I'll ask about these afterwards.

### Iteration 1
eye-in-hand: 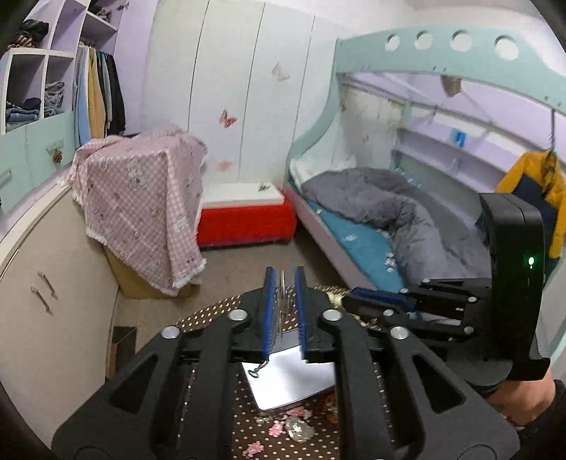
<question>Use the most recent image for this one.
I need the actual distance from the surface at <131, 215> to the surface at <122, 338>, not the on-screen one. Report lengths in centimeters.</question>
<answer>~64.5 cm</answer>
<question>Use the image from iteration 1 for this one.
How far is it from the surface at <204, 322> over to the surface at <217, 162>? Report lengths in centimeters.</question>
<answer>~138.9 cm</answer>

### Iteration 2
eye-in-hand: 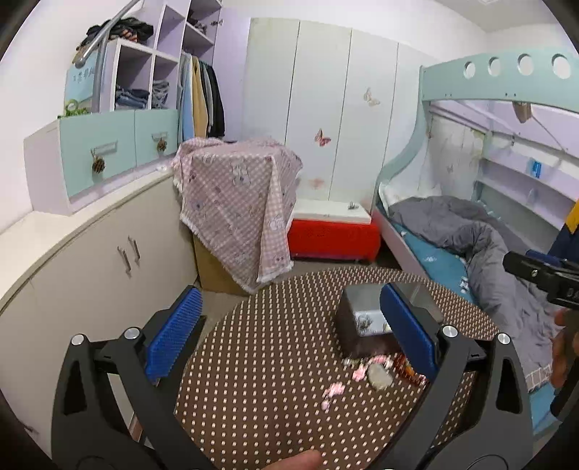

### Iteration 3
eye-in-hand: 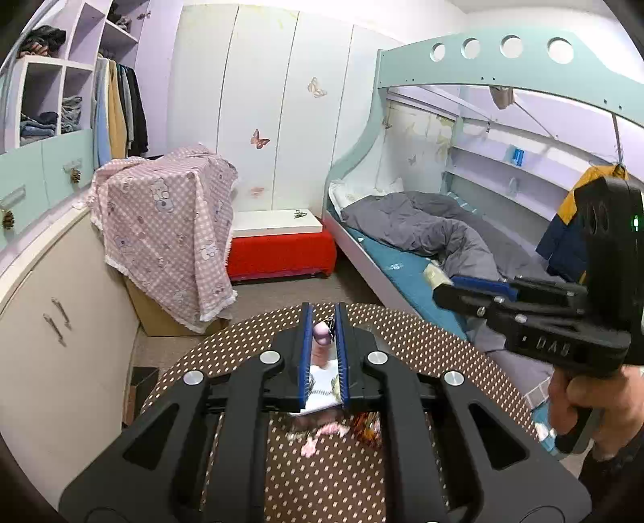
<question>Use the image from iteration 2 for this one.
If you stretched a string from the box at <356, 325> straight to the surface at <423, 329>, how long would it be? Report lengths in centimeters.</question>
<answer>Straight line: 19.9 cm.</answer>

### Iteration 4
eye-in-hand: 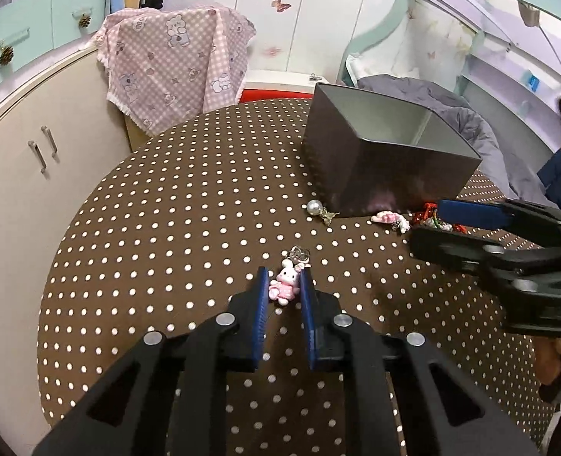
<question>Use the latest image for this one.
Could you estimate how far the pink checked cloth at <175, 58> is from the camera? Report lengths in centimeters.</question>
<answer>Its depth is about 63.8 cm.</answer>
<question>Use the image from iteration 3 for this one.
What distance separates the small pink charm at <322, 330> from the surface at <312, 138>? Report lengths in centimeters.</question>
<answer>They're about 163.5 cm apart.</answer>
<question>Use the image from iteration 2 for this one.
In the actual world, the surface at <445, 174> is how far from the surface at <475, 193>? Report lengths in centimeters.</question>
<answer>approx 48.4 cm</answer>
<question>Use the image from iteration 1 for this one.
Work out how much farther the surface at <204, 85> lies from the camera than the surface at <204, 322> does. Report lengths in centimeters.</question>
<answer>88.9 cm more distance.</answer>
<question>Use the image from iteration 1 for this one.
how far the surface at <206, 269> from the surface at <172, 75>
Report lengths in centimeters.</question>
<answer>My estimate is 131.7 cm.</answer>
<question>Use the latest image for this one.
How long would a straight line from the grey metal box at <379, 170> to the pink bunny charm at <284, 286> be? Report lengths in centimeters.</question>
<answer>Just about 9.3 cm.</answer>
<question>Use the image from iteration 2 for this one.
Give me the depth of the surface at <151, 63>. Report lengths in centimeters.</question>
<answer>That's 63.4 cm.</answer>
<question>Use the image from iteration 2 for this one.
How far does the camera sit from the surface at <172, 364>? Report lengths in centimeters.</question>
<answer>I'd estimate 6.7 cm.</answer>
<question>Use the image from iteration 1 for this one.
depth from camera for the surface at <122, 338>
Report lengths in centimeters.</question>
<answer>About 75.5 cm.</answer>
